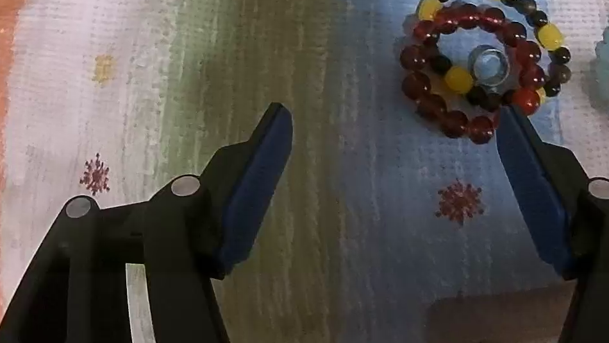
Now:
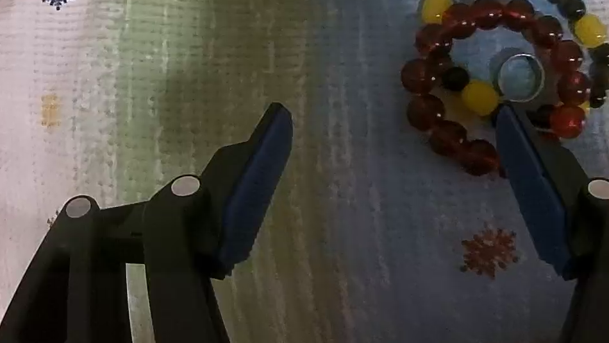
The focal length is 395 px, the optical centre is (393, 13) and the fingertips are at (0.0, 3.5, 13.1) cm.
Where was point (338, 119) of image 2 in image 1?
[349, 86]
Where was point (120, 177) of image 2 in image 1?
[165, 123]
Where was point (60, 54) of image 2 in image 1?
[119, 23]
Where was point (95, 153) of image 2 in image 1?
[146, 103]
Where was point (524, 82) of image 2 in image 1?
[494, 71]
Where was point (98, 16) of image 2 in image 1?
out of view
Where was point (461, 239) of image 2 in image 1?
[437, 189]
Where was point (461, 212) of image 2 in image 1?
[438, 167]
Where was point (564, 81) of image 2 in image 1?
[524, 72]
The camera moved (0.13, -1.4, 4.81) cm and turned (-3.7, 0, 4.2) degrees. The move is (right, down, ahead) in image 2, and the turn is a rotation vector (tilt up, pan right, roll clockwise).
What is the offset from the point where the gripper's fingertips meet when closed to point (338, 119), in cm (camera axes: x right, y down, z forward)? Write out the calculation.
Match in image 1: (349, 86)
Lens distortion: small
With the camera's turn undone = (349, 86) rotated by (3.7, 0, -4.2) degrees = (354, 63)
Shift in y = 63 - 119 = -56 px
Pixels from centre = 63 - 13 = 50 px
Depth = (focal length * move down - pixels from centre * move ahead) / shift = (395 * (-1.4) - 50 * 4.81) / (-56) = (-553 - 240.5) / (-56) = -793.5 / (-56) = 14.2 cm
Right of the camera = (x - centre x) * depth / focal length = (338 - 393) * 14.2 / 395 = -2.0 cm
Down from the camera = (y - centre y) * depth / focal length = (119 - 13) * 14.2 / 395 = 3.8 cm
From the fingertips = (right, down, depth) - fingertips = (-2.0, 3.8, 14.2) - (0.0, 3.5, 13.1) = (-2.0, 0.3, 1.1) cm
Between the fingers? maybe
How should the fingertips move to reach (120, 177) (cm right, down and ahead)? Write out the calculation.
Match in image 1: (165, 123)
Lens distortion: too large to triangulate
Depth by eye ≈ 11.8 cm
Right of the camera ≈ -10.8 cm
Down from the camera ≈ 6.5 cm
From the fingertips = (right, down, depth) - fingertips = (-10.8, 6.5, 11.8) - (0.0, 3.5, 13.1) = (-10.8, 3.0, -1.3) cm
Between the fingers? no
